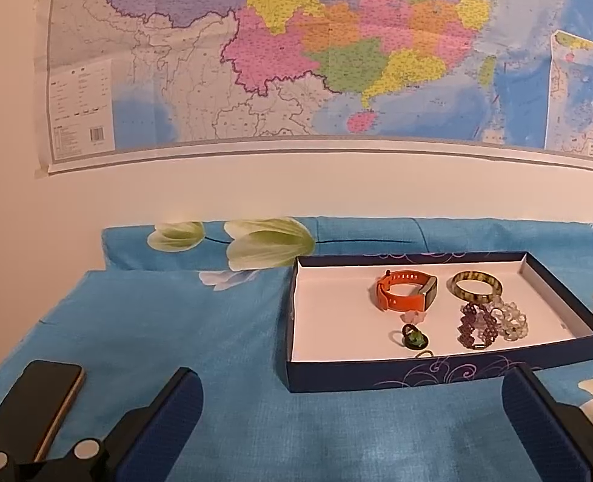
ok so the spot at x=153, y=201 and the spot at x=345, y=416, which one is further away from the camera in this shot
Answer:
the spot at x=153, y=201
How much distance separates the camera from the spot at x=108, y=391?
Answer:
27.1 cm
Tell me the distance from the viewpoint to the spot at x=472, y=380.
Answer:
26.6 cm
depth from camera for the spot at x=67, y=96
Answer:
47.5 cm
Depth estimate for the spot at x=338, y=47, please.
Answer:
43.2 cm
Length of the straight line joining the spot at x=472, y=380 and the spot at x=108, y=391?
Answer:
30.7 cm
